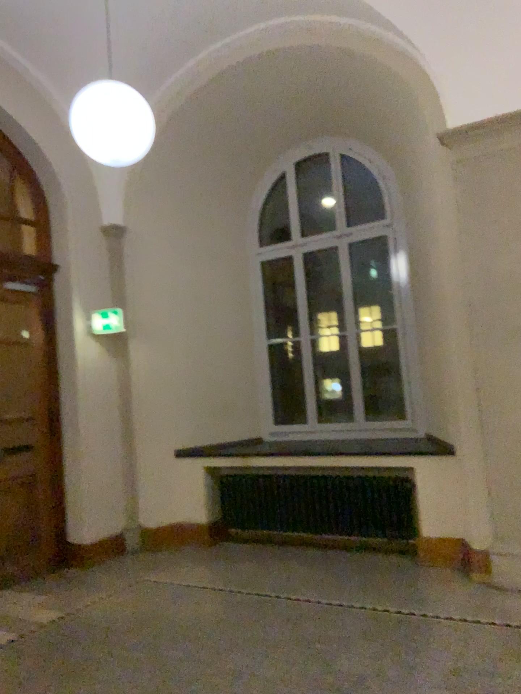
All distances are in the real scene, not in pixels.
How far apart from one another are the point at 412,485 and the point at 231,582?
5.49 feet

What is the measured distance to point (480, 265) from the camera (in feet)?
13.4

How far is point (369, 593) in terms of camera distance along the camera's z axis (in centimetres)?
396

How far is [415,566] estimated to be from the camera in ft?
14.6

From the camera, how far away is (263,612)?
3771 mm

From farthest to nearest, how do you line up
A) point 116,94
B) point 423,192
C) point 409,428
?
point 409,428 > point 423,192 > point 116,94

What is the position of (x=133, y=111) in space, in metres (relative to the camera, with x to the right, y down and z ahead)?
(-0.76, -1.37, 3.50)

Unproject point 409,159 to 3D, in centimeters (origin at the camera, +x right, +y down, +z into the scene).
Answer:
(118, -141, 456)

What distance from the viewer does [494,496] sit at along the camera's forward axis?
3871 mm

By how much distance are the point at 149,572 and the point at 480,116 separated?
4.32 meters

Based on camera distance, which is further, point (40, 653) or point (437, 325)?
point (437, 325)

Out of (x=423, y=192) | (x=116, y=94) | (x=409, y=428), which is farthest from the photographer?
(x=409, y=428)

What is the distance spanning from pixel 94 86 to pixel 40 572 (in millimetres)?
3844

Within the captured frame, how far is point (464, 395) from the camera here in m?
4.22

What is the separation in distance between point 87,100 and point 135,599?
11.0 ft

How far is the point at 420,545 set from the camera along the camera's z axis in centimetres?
471

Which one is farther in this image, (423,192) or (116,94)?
(423,192)

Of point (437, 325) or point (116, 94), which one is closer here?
point (116, 94)

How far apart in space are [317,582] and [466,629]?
1162mm

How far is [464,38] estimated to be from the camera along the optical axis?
13.5 ft

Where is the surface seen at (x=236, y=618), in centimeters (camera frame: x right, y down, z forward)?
(-15, 179, 372)

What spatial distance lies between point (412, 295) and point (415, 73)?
1.72m

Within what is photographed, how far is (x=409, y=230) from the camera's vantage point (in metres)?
4.74
